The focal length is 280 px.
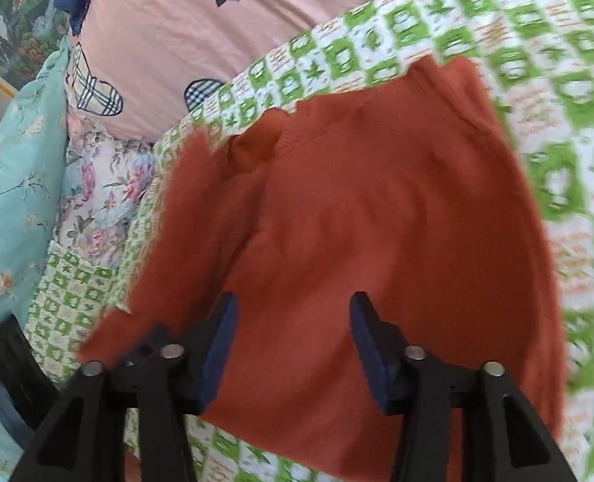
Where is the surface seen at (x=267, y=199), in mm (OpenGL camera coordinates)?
(-27, 38, -257)

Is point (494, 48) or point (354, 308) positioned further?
point (494, 48)

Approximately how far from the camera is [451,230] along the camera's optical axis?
0.148 metres

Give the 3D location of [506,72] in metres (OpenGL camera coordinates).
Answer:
(0.156, 0.122, -0.135)

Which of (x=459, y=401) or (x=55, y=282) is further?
(x=55, y=282)

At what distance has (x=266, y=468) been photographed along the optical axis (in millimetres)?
161

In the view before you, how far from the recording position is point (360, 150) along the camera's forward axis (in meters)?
0.204

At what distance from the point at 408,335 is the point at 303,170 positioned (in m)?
0.156

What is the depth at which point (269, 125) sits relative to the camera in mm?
273

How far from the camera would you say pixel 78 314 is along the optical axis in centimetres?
50.3

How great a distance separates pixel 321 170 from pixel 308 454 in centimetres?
21.5

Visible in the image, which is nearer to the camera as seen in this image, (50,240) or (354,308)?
(354,308)

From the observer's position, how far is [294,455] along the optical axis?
0.501 feet

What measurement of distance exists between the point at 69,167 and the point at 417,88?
814mm

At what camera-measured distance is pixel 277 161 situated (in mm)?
253

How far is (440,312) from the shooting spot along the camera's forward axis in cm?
13.7

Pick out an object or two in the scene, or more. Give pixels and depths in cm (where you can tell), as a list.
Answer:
- garment (364,223): 19.0 cm
- green checked sheet (591,153)

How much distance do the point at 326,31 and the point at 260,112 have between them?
145 millimetres
